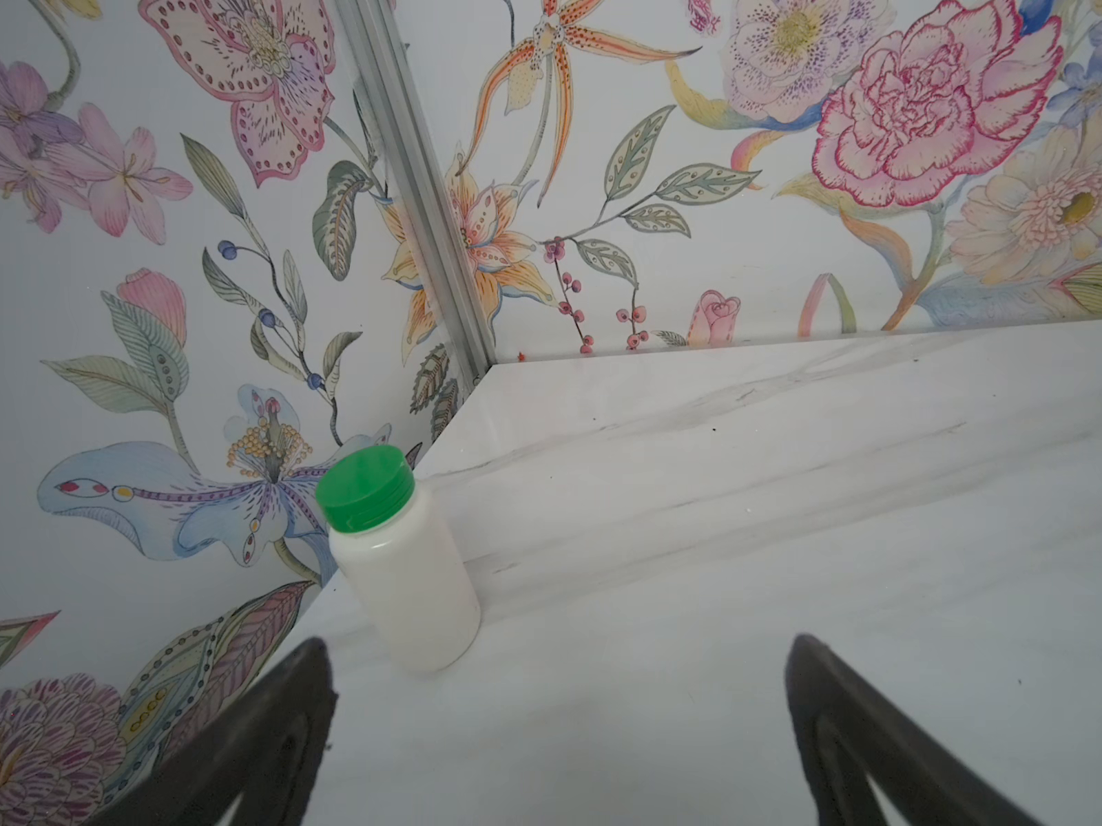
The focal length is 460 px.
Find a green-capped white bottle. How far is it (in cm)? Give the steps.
Location: (399, 572)
Edges: (347, 456), (452, 662)
Size in pixels = √((452 − 347)² + (662 − 456)²) = 231 px
True size ≈ 11.3 cm
Depth = focal length × true size / size in pixels = 460 × 11.3 / 231 = 22.5 cm
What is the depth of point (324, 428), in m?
0.385
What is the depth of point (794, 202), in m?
0.419
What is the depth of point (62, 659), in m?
0.233
